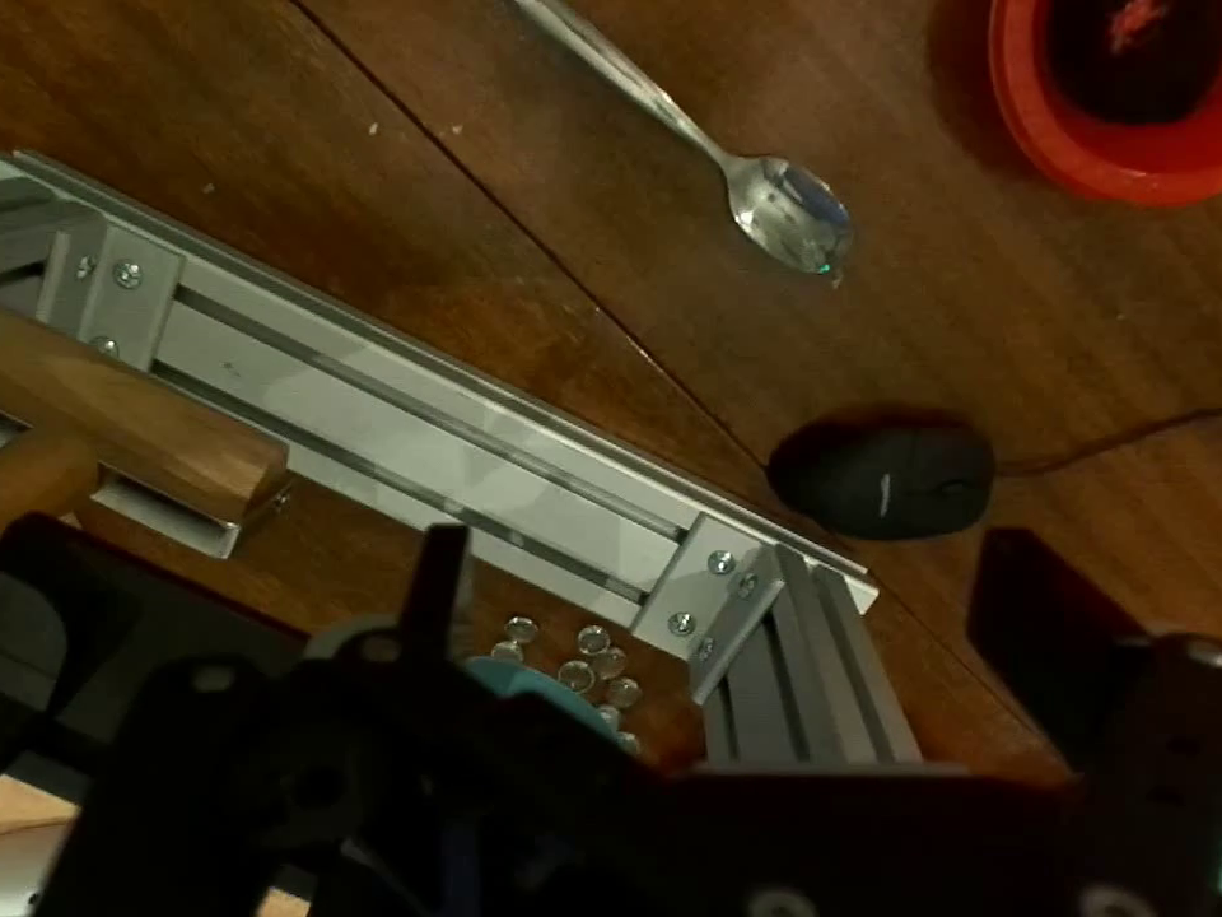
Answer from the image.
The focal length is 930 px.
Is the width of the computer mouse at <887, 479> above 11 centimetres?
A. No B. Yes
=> A
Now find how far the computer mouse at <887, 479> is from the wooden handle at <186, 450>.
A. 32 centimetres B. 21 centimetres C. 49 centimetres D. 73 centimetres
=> A
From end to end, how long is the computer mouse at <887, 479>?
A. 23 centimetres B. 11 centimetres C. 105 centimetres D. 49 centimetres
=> B
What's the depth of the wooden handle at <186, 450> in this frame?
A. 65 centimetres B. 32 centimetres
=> B
